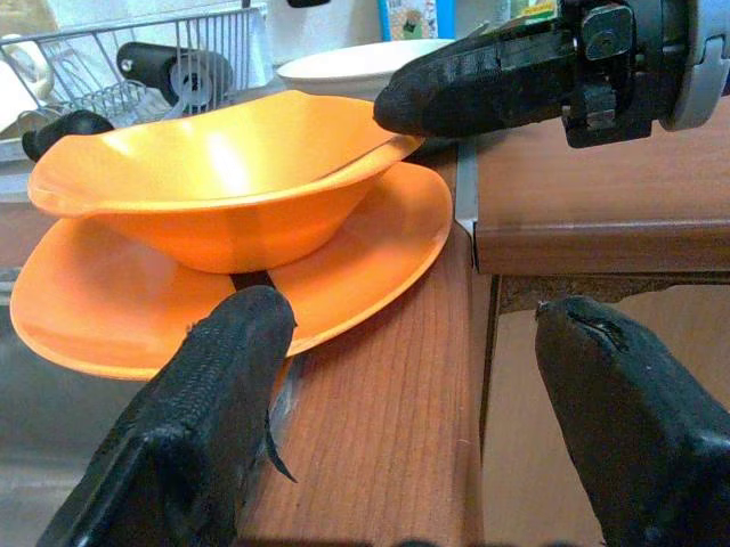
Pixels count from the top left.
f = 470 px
<question>Guess how far the point at (603, 318) is from the lens.
[A] 5.5 inches
[B] 3.3 inches
[C] 1.1 inches
[D] 1.9 inches</question>
<answer>[B] 3.3 inches</answer>
<question>dist the point at (688, 213) to the point at (460, 222)?
[A] 12.7 inches
[B] 5.0 inches
[C] 8.0 inches
[D] 3.1 inches</question>
<answer>[B] 5.0 inches</answer>
<question>Could you work out the distance between the point at (361, 496) and the point at (254, 209)?
[A] 1.3 inches
[B] 2.7 inches
[C] 3.9 inches
[D] 1.9 inches</question>
<answer>[C] 3.9 inches</answer>
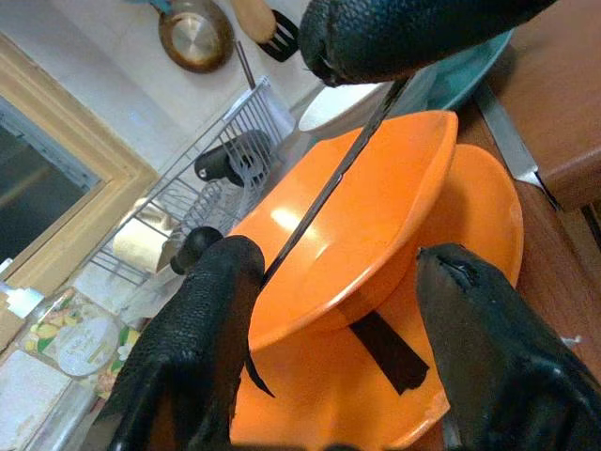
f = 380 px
<question>Guess how far the point at (485, 313) is from the lens.
[A] 5.2 inches
[B] 2.7 inches
[C] 10.1 inches
[D] 19.7 inches</question>
<answer>[B] 2.7 inches</answer>
<question>dist the point at (208, 236) to the point at (238, 81)?
[A] 18.6 inches
[B] 35.3 inches</question>
<answer>[A] 18.6 inches</answer>
<question>Could you work out the distance between the point at (485, 313) and the point at (577, 148)?
[A] 1.3 inches
[B] 2.4 inches
[C] 8.0 inches
[D] 4.4 inches</question>
<answer>[C] 8.0 inches</answer>
